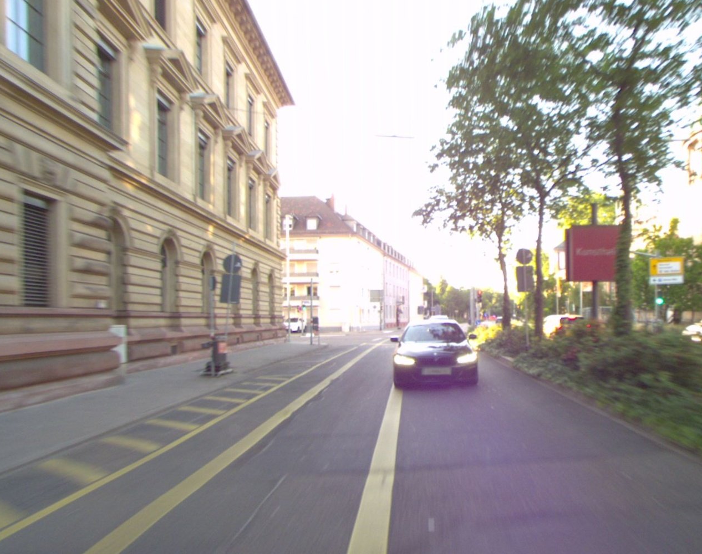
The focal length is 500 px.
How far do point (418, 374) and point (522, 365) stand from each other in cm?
443

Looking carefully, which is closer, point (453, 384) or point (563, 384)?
point (563, 384)

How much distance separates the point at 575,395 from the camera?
27.8 ft

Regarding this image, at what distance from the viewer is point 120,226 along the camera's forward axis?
15.4 m

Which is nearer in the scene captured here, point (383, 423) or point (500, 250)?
point (383, 423)

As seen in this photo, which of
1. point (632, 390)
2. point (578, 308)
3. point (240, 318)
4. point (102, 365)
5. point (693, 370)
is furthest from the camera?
point (578, 308)

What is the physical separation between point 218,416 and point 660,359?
25.0 feet

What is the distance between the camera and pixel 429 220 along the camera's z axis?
19822 mm

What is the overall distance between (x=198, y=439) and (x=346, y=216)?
56285mm

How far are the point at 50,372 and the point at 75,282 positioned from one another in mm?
2070

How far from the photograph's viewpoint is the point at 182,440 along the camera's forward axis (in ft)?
25.6

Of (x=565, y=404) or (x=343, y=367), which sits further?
(x=343, y=367)

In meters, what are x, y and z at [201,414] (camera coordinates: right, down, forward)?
(-2.72, 2.62, 9.94)

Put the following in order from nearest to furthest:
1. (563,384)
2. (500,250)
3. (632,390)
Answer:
1. (632,390)
2. (563,384)
3. (500,250)

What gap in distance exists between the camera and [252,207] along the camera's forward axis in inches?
1163

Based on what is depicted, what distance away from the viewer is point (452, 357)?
10893 millimetres

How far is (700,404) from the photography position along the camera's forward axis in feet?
18.3

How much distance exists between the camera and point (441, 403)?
940 cm

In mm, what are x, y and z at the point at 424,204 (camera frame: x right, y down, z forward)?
(3336, -3070, 21750)

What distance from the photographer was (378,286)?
70227 millimetres

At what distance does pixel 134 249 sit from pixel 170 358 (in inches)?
154

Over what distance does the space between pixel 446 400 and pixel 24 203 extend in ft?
29.0

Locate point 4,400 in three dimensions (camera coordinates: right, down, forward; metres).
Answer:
(-5.69, 2.14, 9.47)
